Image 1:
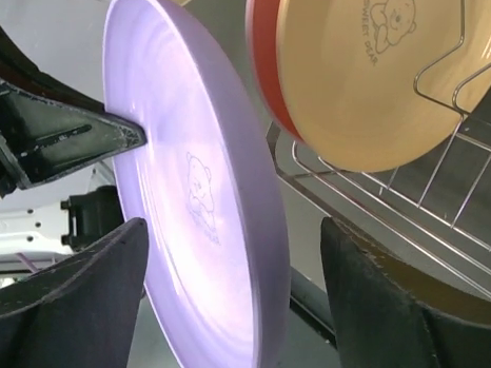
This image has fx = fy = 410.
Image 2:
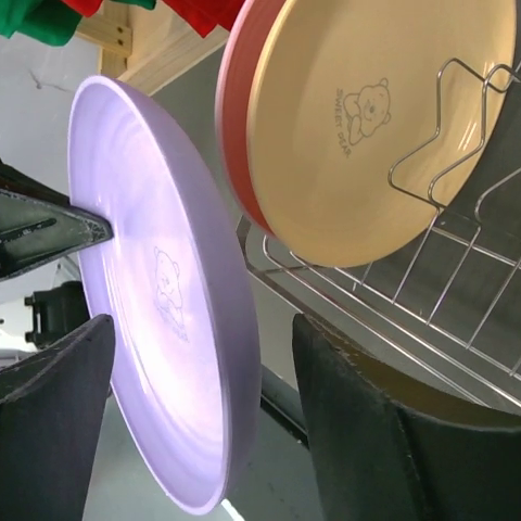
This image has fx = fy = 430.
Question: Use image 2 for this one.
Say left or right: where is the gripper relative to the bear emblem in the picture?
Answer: left

